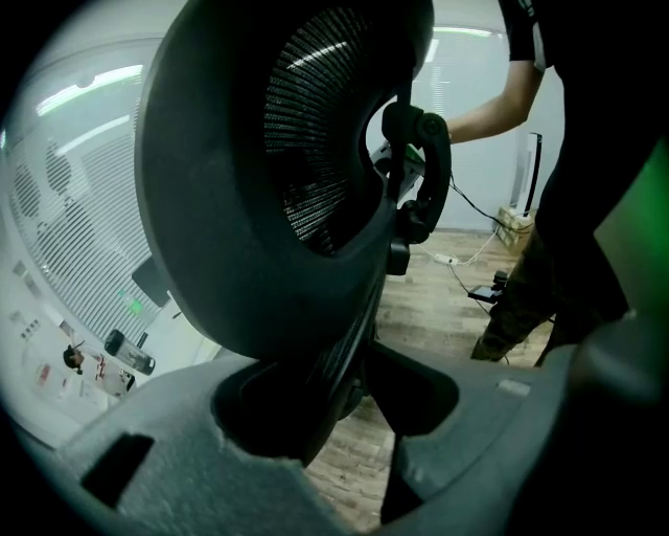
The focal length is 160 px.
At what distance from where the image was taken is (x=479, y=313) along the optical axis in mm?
913

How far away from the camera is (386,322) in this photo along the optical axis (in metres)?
1.10

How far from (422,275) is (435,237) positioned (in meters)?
0.68

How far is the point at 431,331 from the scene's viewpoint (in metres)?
0.95

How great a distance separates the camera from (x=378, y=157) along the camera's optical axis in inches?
11.19

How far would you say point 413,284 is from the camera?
1.29 meters

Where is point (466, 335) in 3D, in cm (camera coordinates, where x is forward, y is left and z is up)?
(84.1, -89.8, -47.5)

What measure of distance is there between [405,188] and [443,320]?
109.1 cm

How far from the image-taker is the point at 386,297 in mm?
1264

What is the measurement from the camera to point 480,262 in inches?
48.78

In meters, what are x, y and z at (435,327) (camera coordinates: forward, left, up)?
(0.961, -0.705, -0.431)

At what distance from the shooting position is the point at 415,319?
3.438 feet

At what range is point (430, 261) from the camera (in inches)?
56.41

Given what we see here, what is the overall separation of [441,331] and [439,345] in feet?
0.36

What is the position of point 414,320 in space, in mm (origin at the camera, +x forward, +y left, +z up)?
(1044, -577, -400)
